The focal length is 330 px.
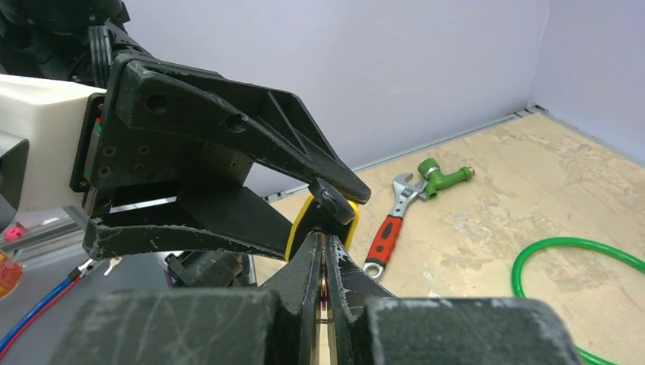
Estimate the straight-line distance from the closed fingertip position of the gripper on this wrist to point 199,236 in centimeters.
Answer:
6.9

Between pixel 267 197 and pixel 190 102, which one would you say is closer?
pixel 190 102

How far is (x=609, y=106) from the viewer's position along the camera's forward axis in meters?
0.639

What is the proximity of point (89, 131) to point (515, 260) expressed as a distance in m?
0.527

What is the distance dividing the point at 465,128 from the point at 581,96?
239 mm

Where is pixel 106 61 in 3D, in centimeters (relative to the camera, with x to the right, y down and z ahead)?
(-11.4, -6.4, 16.7)

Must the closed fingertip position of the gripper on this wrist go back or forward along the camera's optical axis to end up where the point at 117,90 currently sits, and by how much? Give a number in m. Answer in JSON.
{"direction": "back", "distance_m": 0.024}

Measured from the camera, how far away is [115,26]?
191 mm

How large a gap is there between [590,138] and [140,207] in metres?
0.817

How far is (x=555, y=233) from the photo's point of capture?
50.9cm

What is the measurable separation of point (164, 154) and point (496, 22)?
2.454 feet

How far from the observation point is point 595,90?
65.7cm

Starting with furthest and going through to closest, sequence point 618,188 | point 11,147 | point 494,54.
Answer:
point 494,54 → point 618,188 → point 11,147

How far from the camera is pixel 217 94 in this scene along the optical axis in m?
0.155

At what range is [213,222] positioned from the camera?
0.587 feet

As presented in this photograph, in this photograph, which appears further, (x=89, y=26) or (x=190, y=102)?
(x=89, y=26)

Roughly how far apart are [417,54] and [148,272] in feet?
2.199

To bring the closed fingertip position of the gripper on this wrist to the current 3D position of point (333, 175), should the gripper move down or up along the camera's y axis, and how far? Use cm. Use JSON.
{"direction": "up", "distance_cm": 3.2}

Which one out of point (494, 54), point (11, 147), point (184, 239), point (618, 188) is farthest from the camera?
point (494, 54)

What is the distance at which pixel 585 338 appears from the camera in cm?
39.1

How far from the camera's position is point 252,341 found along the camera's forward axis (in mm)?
30

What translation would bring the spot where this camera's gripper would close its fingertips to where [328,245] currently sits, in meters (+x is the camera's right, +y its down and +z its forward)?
(0.002, -0.004, -0.023)

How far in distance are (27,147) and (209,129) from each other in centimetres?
6.6

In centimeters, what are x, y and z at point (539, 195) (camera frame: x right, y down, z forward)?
(36.9, 1.6, 57.2)

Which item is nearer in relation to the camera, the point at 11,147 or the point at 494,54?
the point at 11,147

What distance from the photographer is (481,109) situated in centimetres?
80.1

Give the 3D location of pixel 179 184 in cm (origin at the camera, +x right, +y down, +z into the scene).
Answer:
(-8.3, -0.1, 18.2)
